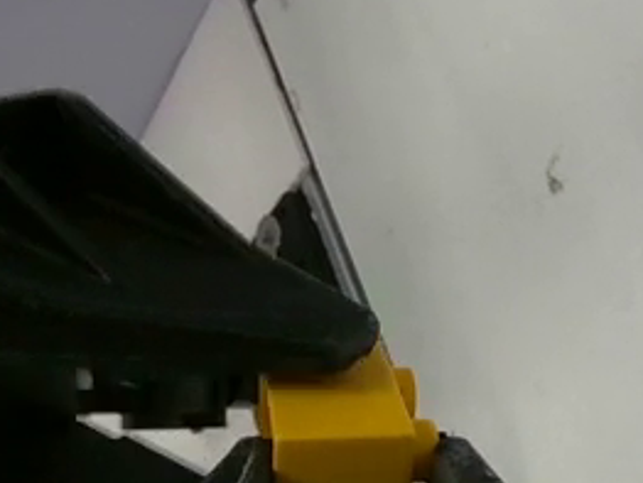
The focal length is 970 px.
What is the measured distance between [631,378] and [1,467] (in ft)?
0.868

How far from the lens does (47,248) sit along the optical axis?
5.94 inches

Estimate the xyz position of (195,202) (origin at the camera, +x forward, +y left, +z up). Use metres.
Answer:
(0.166, 0.021, 0.006)

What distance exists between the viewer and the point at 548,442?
0.404m

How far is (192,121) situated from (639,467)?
457 millimetres

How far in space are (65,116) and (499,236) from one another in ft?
0.969

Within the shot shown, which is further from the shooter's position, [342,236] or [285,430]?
[342,236]

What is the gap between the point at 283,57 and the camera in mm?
624

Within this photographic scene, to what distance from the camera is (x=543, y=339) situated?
41.4cm

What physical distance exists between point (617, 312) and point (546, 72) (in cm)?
11.5

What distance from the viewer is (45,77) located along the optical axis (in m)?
0.732

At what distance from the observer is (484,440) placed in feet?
1.432

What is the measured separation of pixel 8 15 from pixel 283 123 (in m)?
0.220

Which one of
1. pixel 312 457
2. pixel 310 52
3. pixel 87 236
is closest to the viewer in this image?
pixel 312 457

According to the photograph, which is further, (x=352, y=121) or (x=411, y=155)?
(x=352, y=121)

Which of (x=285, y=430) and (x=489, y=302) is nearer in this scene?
(x=285, y=430)

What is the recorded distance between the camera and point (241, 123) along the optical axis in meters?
0.661

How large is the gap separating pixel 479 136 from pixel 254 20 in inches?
9.94

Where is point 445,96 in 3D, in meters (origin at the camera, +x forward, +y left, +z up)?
(0.486, -0.062, 0.071)

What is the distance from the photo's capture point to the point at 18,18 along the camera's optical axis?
688 millimetres

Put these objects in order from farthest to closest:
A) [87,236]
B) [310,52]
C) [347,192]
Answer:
1. [310,52]
2. [347,192]
3. [87,236]

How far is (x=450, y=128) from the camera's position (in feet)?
1.573

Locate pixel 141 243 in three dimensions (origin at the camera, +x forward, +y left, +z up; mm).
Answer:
(157, 29, -1)
